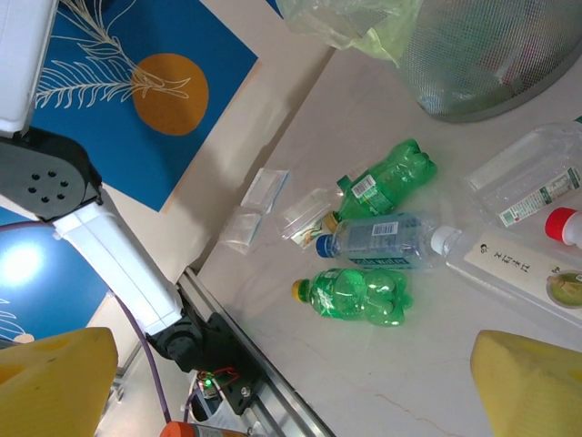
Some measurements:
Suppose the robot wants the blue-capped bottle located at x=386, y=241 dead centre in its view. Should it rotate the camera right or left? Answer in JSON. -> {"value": "right"}
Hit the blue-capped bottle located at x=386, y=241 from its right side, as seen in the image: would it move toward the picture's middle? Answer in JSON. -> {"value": "yes"}
